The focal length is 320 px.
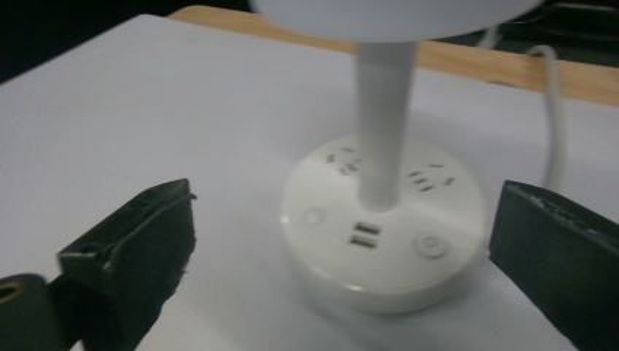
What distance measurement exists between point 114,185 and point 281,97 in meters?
0.168

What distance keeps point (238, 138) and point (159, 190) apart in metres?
0.209

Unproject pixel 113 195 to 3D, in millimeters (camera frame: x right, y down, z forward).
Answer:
(-158, 16, 254)

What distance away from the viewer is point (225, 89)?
1.111 feet

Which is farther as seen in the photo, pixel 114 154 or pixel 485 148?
pixel 114 154

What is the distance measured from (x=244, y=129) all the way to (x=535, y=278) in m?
0.252

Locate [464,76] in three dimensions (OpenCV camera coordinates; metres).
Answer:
(0.165, -0.104, 0.334)

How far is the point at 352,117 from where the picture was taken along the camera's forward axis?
28.2cm

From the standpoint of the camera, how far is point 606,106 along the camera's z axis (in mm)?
255

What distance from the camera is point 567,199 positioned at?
7.4 cm

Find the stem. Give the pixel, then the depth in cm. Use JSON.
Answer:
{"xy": [383, 125], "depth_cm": 13.5}

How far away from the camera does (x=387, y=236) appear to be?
0.546 ft

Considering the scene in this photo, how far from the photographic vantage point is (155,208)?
0.072 metres

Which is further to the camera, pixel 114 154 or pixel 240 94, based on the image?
pixel 240 94

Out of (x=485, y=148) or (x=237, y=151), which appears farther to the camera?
(x=237, y=151)

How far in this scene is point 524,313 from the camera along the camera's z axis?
0.528ft

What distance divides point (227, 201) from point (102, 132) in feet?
0.575

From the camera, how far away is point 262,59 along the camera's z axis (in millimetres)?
375
